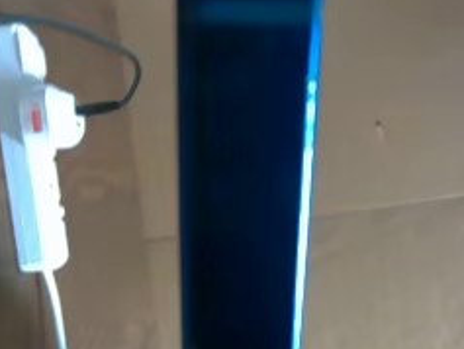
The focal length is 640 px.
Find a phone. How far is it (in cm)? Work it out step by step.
Position in the image: (243, 175)
Edges: (181, 233), (306, 233)
Apparent size = 306 − 181 = 125 px
Real size ≈ 1.1 cm
Distance from the camera = focal length × real size ÷ apparent size = 640 × 1.1 ÷ 125 = 5.6 cm
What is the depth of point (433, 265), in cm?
90.8
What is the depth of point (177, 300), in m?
0.99
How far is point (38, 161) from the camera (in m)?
0.54
